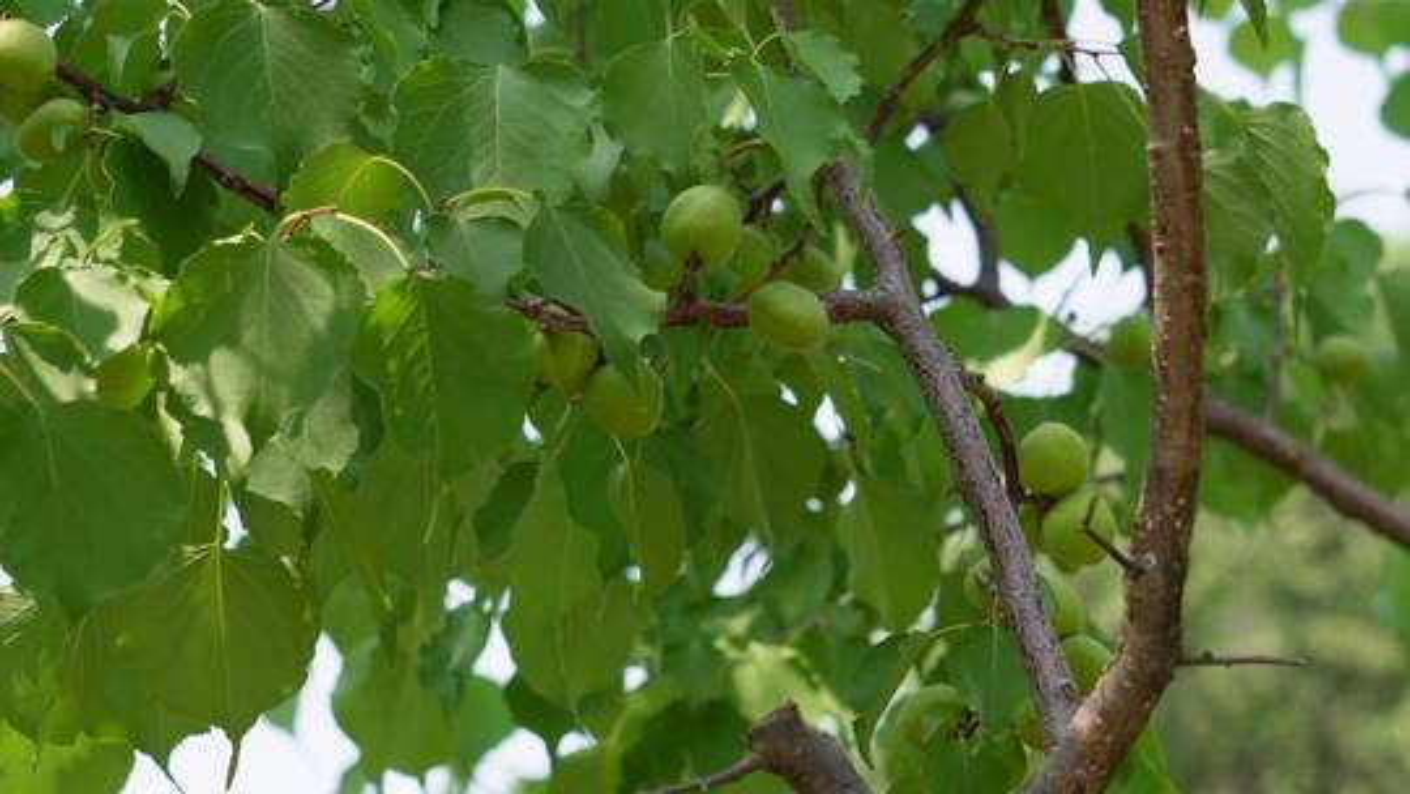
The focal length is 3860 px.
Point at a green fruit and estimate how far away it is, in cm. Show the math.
Position in the image: (917, 727)
Opposite edges: (881, 766), (954, 688)
Apparent size = √((954 - 881)² + (766 - 688)²) = 107 px
Physical size ≈ 3.9 cm
Depth = focal length · physical size / apparent size = 3860 · 3.9 / 107 = 140.7 cm
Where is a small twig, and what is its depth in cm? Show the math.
Position in the image: (160, 103)
Opposite edges: (63, 61), (278, 207)
Apparent size = √((278 - 63)² + (207 - 61)²) = 260 px
Physical size ≈ 8.8 cm
Depth = focal length · physical size / apparent size = 3860 · 8.8 / 260 = 130.6 cm
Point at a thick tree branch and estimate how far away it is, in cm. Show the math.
Position in the image: (962, 453)
Opposite edges: (842, 160), (1061, 735)
Apparent size = √((1061 - 842)² + (735 - 160)²) = 615 px
Physical size ≈ 20.5 cm
Depth = focal length · physical size / apparent size = 3860 · 20.5 / 615 = 128.7 cm
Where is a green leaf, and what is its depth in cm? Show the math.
Position in the image: (565, 604)
Opposite edges: (539, 476), (583, 696)
Apparent size = √((583 - 539)² + (696 - 476)²) = 224 px
Physical size ≈ 8.7 cm
Depth = focal length · physical size / apparent size = 3860 · 8.7 / 224 = 149.9 cm
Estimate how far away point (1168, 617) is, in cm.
113.1
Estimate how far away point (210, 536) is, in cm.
129.1
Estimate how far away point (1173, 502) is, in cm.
112.0
